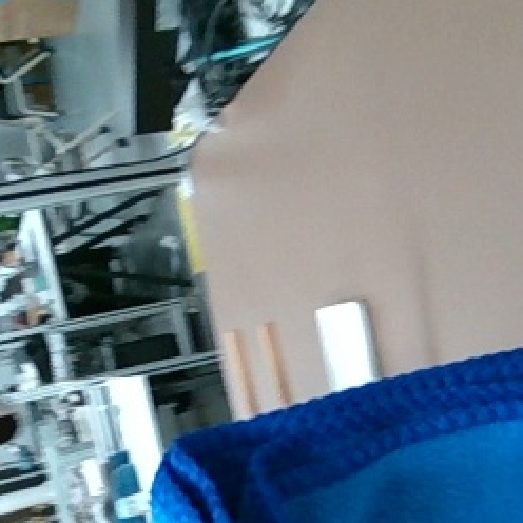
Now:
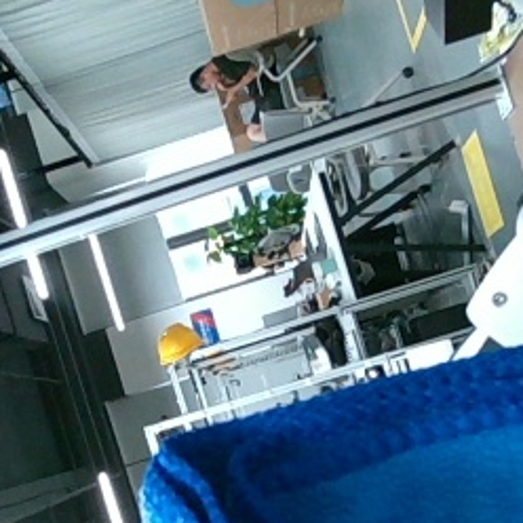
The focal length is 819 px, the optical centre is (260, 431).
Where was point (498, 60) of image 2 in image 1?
[183, 151]
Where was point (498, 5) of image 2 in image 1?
[178, 111]
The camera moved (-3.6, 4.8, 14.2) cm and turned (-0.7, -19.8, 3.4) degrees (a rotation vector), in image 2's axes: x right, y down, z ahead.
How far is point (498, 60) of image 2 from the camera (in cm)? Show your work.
In image 1: (183, 151)
Lens distortion: small
Without the rotation = (183, 151) rotated by (0.7, 19.8, -3.4) degrees = (453, 129)
Disparity in y = 129 - 60 = 69 px
Pixels from centre = 129 - 431 = -302 px
Depth = (focal length * move down - pixels from centre * move ahead) / disparity = (819 * 4.8 - (-302) * 14.2) / 69 = (3931.2 - (-4288.4)) / 69 = 8219.6 / 69 = 119.1 cm
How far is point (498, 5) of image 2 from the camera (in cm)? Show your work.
In image 1: (178, 111)
Lens distortion: small
Without the rotation = (178, 111) rotated by (0.7, 19.8, -3.4) degrees = (445, 89)
Disparity in y = 89 - 5 = 84 px
Pixels from centre = 89 - 431 = -342 px
Depth = (focal length * move down - pixels from centre * move ahead) / disparity = (819 * 4.8 - (-342) * 14.2) / 84 = (3931.2 - (-4856.4)) / 84 = 8787.6 / 84 = 104.6 cm
